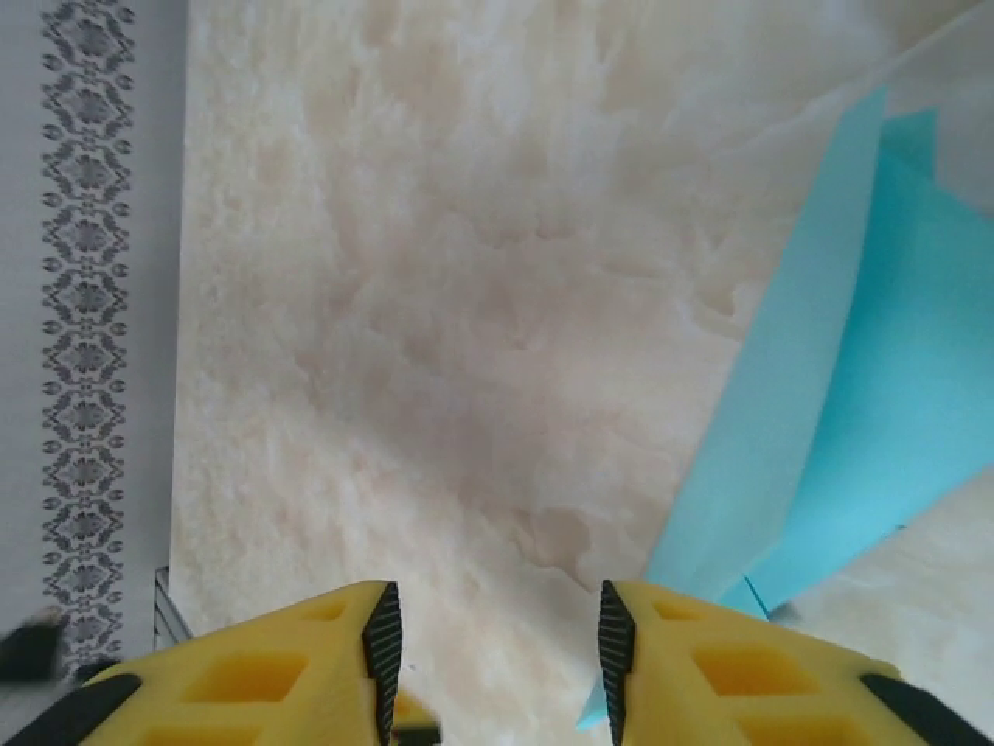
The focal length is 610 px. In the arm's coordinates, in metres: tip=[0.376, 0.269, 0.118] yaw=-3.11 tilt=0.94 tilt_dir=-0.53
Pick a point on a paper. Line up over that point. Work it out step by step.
Paper: at (854, 415)
Spot straight below the gripper: (803, 506)
Gap right in the image ≈ 0.013 m
Gap up in the image ≈ 0.025 m
Image right, in the arm's axes = (cos(yaw), sin(yaw)) = (cos(-3.11), sin(-3.11)) = (-1.000, -0.032)
Image up, in the arm's axes = (-sin(yaw), cos(yaw)) = (0.032, -1.000)
Move = gap right × image right + gap up × image up = 0.013 × (-1.000, -0.032) + 0.025 × (0.032, -1.000) = (-0.012, -0.025) m
New position = tip + move = (0.376, 0.269) + (-0.012, -0.025) = (0.364, 0.244) m
Distance to move = √((-0.012)² + (-0.025)²) = 0.028 m
Lined up before moving (within 0.02 m)? 0.028 ≥ 0.02, so no
